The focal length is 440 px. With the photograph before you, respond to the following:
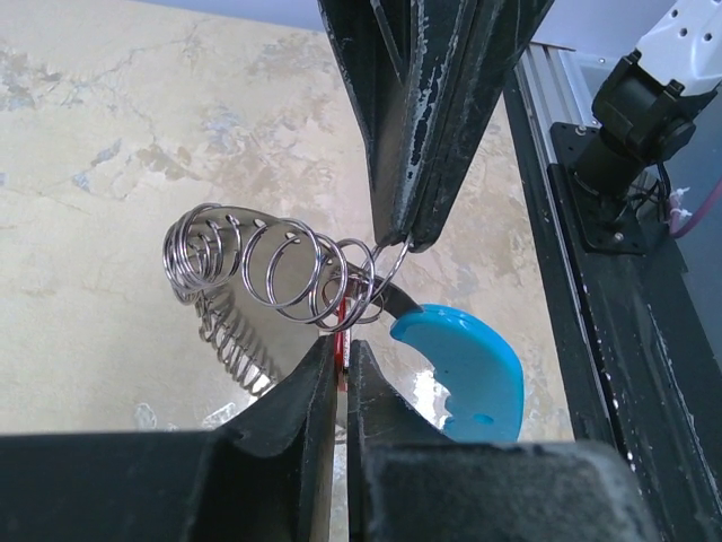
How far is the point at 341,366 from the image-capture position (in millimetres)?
120

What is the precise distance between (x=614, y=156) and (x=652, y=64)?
0.097 m

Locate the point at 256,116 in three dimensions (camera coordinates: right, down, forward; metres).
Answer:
(-0.127, -0.179, 0.498)

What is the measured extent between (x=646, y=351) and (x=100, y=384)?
459mm

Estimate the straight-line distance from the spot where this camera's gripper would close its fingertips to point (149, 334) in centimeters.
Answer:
25.7

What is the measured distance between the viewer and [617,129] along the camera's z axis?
1.373 ft

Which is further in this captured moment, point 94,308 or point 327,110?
point 327,110

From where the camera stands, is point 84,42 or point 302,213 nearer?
point 302,213

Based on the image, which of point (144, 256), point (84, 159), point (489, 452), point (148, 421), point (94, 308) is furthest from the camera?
point (84, 159)

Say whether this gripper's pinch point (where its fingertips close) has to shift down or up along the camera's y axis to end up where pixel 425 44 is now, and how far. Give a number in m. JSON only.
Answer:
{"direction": "up", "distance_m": 0.067}

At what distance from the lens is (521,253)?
1.466ft

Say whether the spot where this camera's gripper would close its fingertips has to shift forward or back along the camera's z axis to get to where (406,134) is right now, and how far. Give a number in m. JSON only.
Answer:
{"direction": "back", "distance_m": 0.059}

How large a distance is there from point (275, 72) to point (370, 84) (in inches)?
19.35

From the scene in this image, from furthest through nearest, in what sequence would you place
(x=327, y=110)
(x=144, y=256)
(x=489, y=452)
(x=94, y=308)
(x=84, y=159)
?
(x=327, y=110) > (x=84, y=159) > (x=144, y=256) > (x=94, y=308) > (x=489, y=452)

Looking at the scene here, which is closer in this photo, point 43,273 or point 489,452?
point 489,452

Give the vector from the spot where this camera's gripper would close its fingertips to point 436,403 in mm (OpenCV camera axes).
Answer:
(62, 78, 200)

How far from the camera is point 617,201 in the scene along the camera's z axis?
485mm

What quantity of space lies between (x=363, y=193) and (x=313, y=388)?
37.7 cm

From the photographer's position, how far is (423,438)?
7.2cm

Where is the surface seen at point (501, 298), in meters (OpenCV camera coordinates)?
(0.125, 0.023, 0.413)

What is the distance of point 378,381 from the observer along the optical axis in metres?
0.104

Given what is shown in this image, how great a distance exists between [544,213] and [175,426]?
0.417 metres

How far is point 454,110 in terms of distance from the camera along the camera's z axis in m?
0.088

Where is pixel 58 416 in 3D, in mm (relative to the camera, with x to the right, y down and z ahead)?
(-216, 99, 303)

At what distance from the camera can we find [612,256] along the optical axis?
457 millimetres

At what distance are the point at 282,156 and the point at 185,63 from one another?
19.4 centimetres

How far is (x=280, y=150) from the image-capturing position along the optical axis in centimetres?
47.5
